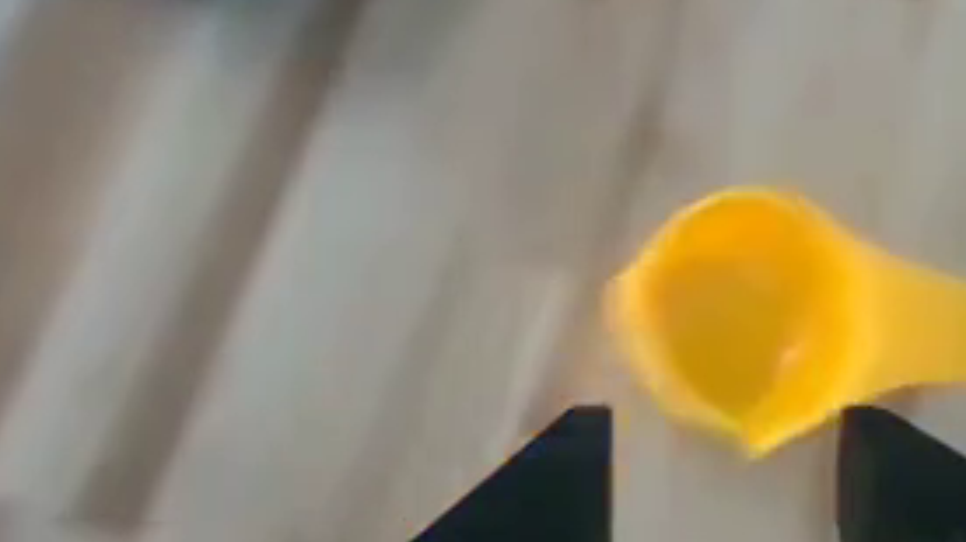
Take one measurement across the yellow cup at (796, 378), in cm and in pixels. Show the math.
Physical size ≈ 7.1 cm
Edges: (761, 457), (859, 240)
Size in the image = √((859 - 761)² + (457 - 240)²) = 238 px
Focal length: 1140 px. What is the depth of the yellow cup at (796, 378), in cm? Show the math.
Depth = focal length × physical size / size in the image = 1140 × 7.1 / 238 = 34.0 cm
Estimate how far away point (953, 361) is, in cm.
34.8
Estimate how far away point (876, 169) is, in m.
0.397
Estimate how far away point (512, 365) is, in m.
0.343
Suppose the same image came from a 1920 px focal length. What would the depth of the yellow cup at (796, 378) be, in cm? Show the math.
Depth = focal length × physical size / size in the image = 1920 × 7.1 / 238 = 57.3 cm
